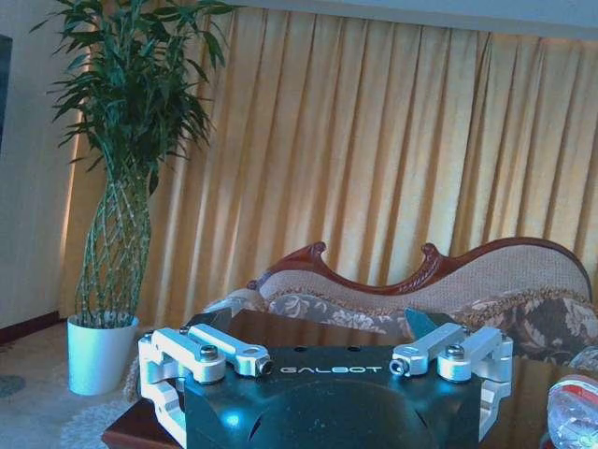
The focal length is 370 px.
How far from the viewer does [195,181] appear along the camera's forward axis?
2.53m

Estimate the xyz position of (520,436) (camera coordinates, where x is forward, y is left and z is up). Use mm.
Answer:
(426, -257, -242)

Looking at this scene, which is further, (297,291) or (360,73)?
(360,73)

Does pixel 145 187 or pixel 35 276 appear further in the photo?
pixel 35 276

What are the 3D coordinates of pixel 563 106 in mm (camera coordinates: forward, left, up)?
(2334, -1683, 787)

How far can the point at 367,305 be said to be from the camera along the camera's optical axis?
69.51 inches

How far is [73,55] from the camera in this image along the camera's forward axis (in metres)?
2.35

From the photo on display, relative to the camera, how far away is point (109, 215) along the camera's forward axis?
72.91 inches

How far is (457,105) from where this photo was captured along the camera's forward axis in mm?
2351

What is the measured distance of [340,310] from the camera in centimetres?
168.0

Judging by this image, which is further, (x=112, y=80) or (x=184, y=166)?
(x=184, y=166)

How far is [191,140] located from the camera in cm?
243.3

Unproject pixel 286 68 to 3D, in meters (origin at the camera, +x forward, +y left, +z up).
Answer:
(2.456, 0.095, 1.074)

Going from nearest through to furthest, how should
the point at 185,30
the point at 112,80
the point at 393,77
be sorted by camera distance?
the point at 112,80 → the point at 185,30 → the point at 393,77

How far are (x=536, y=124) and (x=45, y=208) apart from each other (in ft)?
10.60

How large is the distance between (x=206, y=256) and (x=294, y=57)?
1469mm

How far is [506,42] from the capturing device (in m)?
2.35

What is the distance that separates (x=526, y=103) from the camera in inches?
92.68

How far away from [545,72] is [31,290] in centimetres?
360.0

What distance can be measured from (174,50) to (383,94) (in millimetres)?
1301

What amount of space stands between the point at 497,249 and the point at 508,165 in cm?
81.5

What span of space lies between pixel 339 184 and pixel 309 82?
2.325ft

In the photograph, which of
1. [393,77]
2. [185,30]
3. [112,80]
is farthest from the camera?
[393,77]
